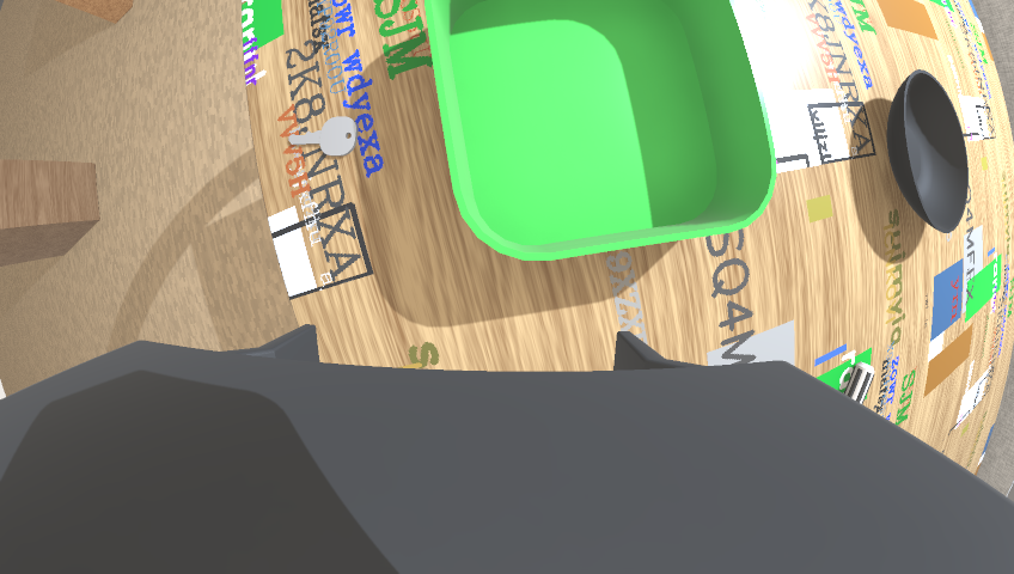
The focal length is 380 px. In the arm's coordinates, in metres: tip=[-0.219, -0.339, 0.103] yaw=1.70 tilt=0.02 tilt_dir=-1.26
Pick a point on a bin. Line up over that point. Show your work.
Bin: at (599, 122)
Spot straight below the gripper: (481, 304)
Offset right in the picture: about 0.066 m
Offset up in the picture: about 0.107 m
Picture right, in the arm's axes = (cos(yaw), sin(yaw)) = (cos(1.70), sin(1.70)) = (-0.129, 0.992)
Picture up, in the arm's axes = (-sin(yaw), cos(yaw)) = (-0.992, -0.129)
Move = offset right * picture right + offset up * picture up = 0.066 * (-0.129, 0.992) + 0.107 * (-0.992, -0.129) = (-0.115, 0.052) m
Target = tip + move = (-0.219, -0.339) + (-0.115, 0.052) = (-0.334, -0.287) m
Distance to move = sqrt((-0.115)^2 + 0.052^2) = 0.126 m
Lined up already (within 0.02 m)? 0.126 >= 0.02, so no
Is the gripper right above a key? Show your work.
Key: at (331, 136)
Spot straight below the gripper: (481, 304)
Offset right in the picture: about -0.092 m
Offset up in the picture: about 0.102 m
Picture right, in the arm's axes = (cos(yaw), sin(yaw)) = (cos(1.70), sin(1.70)) = (-0.129, 0.992)
Picture up, in the arm's axes = (-sin(yaw), cos(yaw)) = (-0.992, -0.129)
Move = offset right * picture right + offset up * picture up = -0.092 * (-0.129, 0.992) + 0.102 * (-0.992, -0.129) = (-0.089, -0.104) m
Target = tip + move = (-0.219, -0.339) + (-0.089, -0.104) = (-0.308, -0.443) m
Distance to move = sqrt((-0.089)^2 + (-0.104)^2) = 0.137 m
Lined up (within 0.02 m)? 0.137 >= 0.02, so no
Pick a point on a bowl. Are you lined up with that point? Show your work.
Bowl: at (917, 158)
Spot straight below the gripper: (481, 304)
Offset right in the picture: about 0.389 m
Offset up in the picture: about 0.137 m
Picture right, in the arm's axes = (cos(yaw), sin(yaw)) = (cos(1.70), sin(1.70)) = (-0.129, 0.992)
Picture up, in the arm's axes = (-sin(yaw), cos(yaw)) = (-0.992, -0.129)
Move = offset right * picture right + offset up * picture up = 0.389 * (-0.129, 0.992) + 0.137 * (-0.992, -0.129) = (-0.186, 0.368) m
Target = tip + move = (-0.219, -0.339) + (-0.186, 0.368) = (-0.405, 0.029) m
Distance to move = sqrt((-0.186)^2 + 0.368^2) = 0.412 m
Lined up (within 0.02 m)? 0.412 >= 0.02, so no
